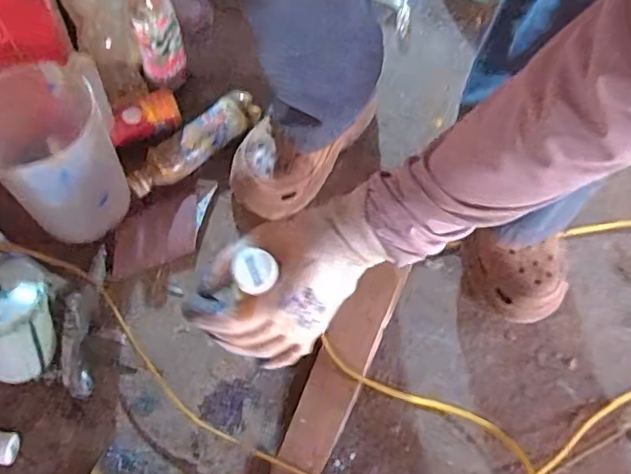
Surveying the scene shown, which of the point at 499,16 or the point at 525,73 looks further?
the point at 499,16

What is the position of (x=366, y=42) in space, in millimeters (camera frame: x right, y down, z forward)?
(55, -216, 618)

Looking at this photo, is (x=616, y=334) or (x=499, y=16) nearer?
(x=499, y=16)

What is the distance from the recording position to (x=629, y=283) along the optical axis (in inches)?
30.15

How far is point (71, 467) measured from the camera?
2.081ft

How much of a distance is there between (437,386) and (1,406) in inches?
20.30

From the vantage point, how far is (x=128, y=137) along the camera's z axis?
766 millimetres

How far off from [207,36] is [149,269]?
402 millimetres

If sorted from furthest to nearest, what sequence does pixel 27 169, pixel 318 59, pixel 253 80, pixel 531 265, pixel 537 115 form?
1. pixel 253 80
2. pixel 531 265
3. pixel 318 59
4. pixel 27 169
5. pixel 537 115

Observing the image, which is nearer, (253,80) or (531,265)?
(531,265)

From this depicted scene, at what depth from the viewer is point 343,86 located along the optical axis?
0.66m

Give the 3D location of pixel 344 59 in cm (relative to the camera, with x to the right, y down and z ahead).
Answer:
(3.2, -20.0, 63.0)

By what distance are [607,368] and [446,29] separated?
1.822ft

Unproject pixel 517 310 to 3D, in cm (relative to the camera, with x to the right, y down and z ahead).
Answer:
(23.5, 8.4, 67.9)

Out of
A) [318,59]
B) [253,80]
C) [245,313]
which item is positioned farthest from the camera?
[253,80]

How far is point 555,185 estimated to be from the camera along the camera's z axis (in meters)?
0.33

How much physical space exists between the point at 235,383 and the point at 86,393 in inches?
6.67

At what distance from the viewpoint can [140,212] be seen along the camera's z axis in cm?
72.1

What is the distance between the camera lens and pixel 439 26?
0.92 metres

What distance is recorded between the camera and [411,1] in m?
0.92

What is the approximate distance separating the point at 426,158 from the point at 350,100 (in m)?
0.33

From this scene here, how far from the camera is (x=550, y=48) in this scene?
0.32 m

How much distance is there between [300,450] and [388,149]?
42.6cm
